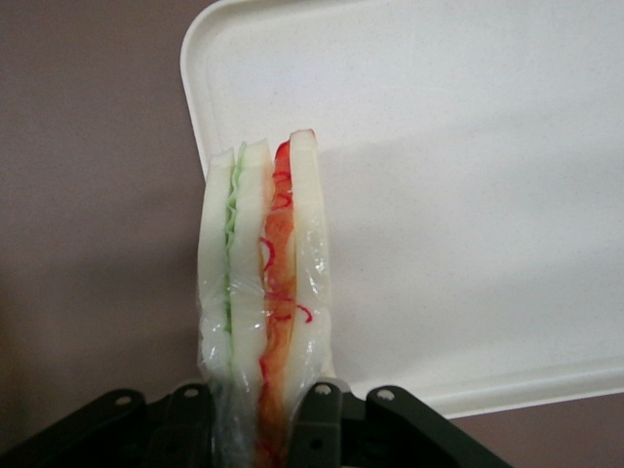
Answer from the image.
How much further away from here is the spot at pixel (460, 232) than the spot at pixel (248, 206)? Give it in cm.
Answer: 7.4cm
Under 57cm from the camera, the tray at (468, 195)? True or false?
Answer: true
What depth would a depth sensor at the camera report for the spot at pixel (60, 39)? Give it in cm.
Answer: 22.0cm
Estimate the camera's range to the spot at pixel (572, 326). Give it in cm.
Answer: 24.7cm
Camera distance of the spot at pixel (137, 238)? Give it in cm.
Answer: 24.1cm
